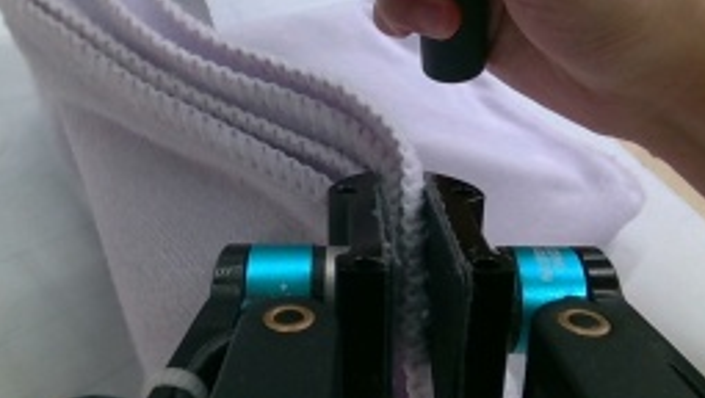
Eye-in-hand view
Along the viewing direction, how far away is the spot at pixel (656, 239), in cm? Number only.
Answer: 35
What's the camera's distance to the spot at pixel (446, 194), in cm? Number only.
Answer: 10
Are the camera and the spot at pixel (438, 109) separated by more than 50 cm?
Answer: nope
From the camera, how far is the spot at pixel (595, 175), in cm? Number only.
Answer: 32
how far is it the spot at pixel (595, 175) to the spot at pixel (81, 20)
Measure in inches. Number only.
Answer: 11
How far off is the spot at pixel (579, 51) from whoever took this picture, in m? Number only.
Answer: 0.19
